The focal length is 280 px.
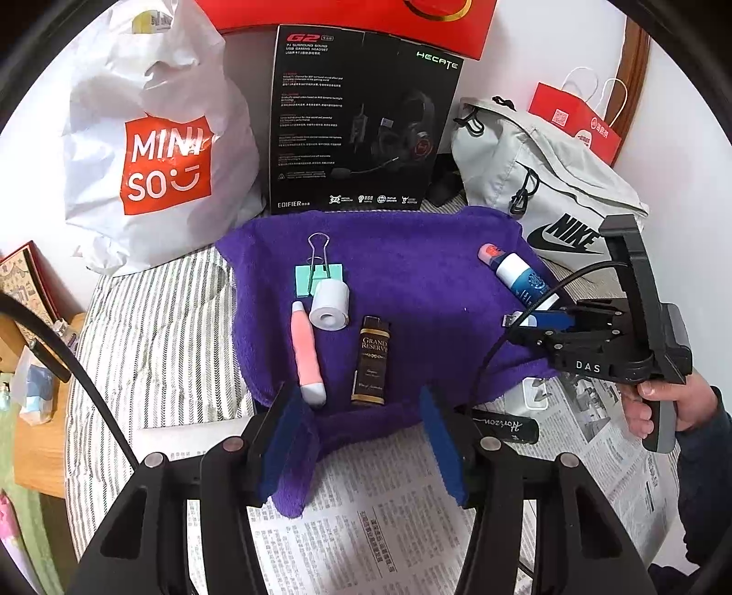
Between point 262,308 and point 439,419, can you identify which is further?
point 262,308

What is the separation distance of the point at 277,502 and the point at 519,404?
0.610 ft

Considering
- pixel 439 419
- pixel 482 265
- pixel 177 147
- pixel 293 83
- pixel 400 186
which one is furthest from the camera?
pixel 400 186

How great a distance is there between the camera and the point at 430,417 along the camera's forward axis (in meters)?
0.103

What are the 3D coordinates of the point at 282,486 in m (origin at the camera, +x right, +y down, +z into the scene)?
(-0.042, 0.091, 0.129)

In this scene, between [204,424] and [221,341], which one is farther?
[221,341]

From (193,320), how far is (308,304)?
0.347ft

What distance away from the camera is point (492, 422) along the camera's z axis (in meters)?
0.185

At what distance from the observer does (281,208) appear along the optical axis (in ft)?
1.032

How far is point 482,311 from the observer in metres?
0.265

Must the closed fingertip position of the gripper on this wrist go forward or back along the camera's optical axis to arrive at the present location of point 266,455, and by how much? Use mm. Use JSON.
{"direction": "back", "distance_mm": 56}

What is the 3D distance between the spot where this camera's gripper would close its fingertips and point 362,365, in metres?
0.068

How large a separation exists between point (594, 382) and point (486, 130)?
0.353 metres

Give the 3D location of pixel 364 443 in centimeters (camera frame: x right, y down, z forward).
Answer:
(0.3, 8.5, 17.7)

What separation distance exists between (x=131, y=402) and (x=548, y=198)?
50.7cm

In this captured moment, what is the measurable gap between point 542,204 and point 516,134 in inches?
3.97

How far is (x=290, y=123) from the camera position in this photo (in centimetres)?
23.5

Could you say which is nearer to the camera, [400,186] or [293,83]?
[293,83]

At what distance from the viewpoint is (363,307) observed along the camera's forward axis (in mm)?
244

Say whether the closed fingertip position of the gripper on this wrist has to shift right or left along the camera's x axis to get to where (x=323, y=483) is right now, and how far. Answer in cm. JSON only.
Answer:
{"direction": "left", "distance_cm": 2.4}

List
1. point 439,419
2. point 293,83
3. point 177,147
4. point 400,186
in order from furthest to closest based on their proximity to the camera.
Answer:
point 400,186
point 293,83
point 177,147
point 439,419

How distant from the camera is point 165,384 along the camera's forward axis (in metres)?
0.178

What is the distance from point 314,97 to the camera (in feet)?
0.716

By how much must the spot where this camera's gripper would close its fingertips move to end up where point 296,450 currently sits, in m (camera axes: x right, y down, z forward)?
(-0.033, 0.034, 0.002)

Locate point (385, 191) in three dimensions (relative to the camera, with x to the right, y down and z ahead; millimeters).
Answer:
(32, -167, 341)

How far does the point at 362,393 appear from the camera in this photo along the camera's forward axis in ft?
0.605

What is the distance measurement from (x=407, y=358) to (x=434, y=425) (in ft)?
0.403
